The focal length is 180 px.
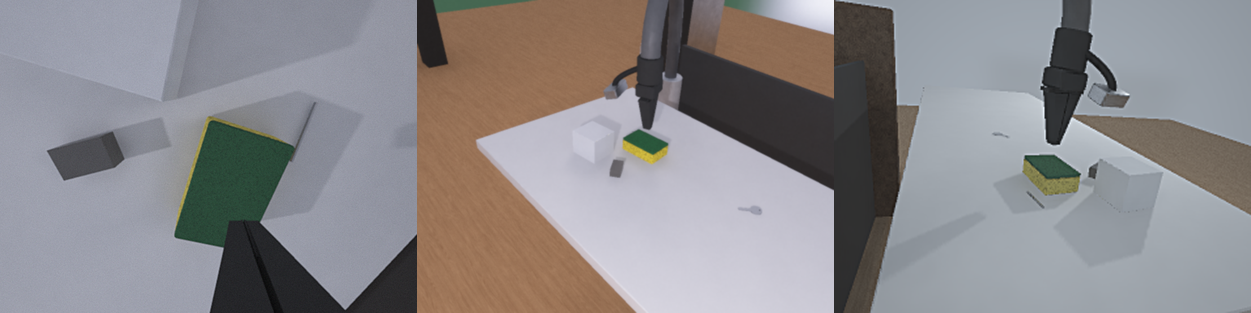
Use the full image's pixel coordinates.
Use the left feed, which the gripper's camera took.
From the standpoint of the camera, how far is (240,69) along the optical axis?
0.485ft

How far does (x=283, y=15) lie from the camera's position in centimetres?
13.8

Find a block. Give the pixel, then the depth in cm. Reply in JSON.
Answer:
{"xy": [86, 155], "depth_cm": 14.0}

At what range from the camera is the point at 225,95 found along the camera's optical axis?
0.154 metres

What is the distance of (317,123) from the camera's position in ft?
0.545

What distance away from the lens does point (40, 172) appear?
0.165 meters

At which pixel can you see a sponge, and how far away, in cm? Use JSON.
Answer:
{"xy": [229, 180], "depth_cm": 13.9}

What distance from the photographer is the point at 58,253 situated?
0.193m

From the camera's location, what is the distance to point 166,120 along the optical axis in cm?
15.7

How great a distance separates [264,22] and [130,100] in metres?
0.121

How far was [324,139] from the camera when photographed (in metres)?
0.171

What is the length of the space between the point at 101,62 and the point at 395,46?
0.220 m

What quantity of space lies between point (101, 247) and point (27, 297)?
0.118 metres

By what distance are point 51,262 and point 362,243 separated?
35.8cm

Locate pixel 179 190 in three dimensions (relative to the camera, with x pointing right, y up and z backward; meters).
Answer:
(-0.029, -0.034, -0.179)

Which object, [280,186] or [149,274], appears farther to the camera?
[149,274]

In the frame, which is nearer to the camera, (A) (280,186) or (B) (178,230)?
(B) (178,230)

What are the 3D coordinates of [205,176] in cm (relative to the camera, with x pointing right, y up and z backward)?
(-0.2, -1.6, -13.6)
